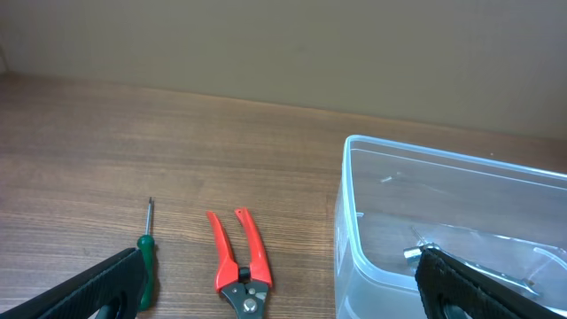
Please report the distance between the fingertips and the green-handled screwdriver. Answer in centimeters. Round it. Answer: 23 centimetres
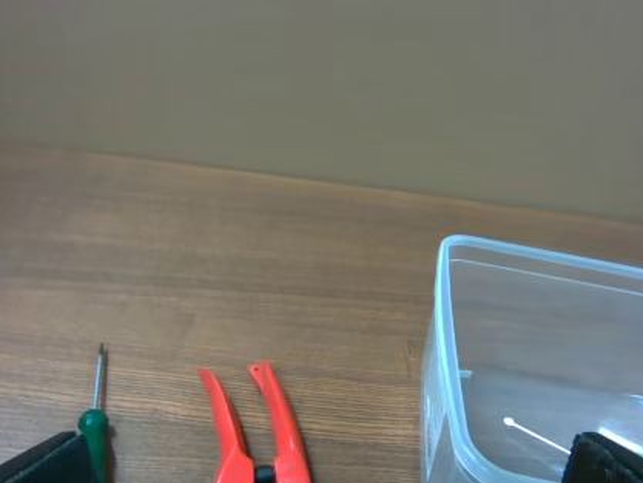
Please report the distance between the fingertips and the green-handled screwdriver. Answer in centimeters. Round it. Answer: 23 centimetres
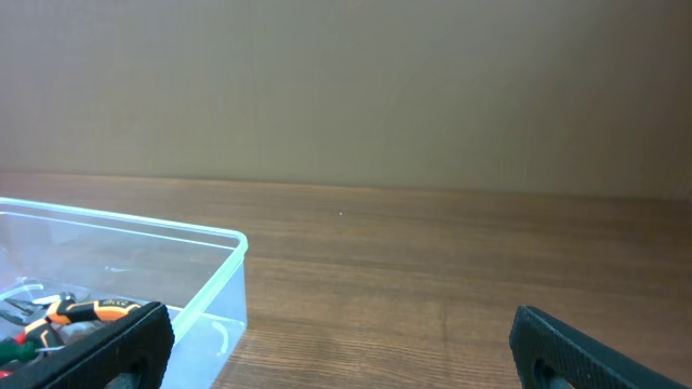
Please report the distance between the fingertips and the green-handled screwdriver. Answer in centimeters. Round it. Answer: 36 centimetres
